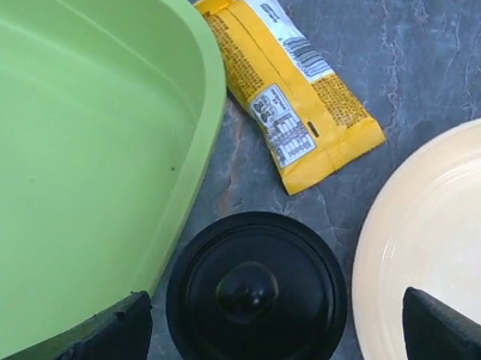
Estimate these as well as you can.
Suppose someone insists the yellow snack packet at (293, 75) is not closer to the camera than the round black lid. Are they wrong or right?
Right
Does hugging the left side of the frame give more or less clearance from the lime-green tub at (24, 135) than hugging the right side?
Less
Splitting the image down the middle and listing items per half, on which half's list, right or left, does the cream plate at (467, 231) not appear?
Left
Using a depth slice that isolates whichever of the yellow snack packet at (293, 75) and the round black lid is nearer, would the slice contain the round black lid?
Yes
